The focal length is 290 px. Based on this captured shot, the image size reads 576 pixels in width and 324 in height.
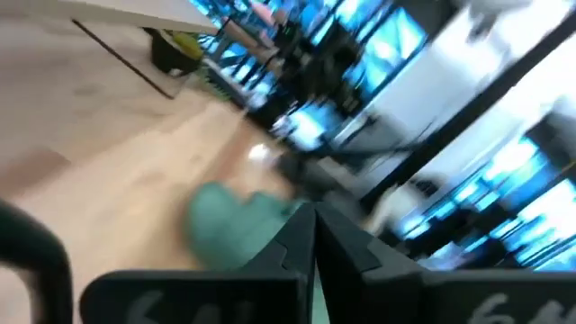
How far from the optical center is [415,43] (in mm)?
3153

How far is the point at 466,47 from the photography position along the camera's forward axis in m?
3.156

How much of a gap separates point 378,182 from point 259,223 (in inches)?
23.84

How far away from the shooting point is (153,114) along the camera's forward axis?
432mm

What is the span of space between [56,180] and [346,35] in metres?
0.517

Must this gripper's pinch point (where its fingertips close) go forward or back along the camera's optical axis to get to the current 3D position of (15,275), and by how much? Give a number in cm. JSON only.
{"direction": "forward", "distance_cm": 7.2}

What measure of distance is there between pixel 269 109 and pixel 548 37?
0.611 meters

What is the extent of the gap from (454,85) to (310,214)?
3802mm

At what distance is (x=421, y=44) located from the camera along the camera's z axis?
10.371 feet

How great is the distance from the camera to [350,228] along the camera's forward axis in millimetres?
80

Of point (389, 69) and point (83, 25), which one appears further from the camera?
point (389, 69)

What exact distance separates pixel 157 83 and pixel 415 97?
334.9 cm

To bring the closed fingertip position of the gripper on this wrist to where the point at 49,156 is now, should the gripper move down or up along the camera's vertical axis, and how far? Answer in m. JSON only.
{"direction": "up", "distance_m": 0.027}

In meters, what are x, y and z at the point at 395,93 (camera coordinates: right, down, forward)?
(1.217, -0.826, 3.350)

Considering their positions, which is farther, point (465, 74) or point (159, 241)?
point (465, 74)

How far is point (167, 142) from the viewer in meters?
0.405

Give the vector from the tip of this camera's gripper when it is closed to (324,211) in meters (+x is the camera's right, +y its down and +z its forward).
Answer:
(0.001, -0.004, -0.017)

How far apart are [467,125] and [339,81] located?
1.134 ft

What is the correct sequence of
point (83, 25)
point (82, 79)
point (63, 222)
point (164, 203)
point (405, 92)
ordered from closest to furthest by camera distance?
point (63, 222)
point (164, 203)
point (82, 79)
point (83, 25)
point (405, 92)

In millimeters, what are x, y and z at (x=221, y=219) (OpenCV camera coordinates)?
(-76, 61, 327)

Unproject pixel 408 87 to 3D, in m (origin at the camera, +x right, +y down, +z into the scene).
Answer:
(1.352, -0.881, 3.321)

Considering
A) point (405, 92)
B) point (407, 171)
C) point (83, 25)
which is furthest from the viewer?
point (405, 92)

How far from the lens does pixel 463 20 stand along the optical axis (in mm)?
3089

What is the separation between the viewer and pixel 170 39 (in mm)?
541

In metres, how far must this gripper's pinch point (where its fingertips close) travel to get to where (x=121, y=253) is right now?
0.207

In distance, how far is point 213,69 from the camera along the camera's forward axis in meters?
0.772

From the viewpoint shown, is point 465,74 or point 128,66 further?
point 465,74
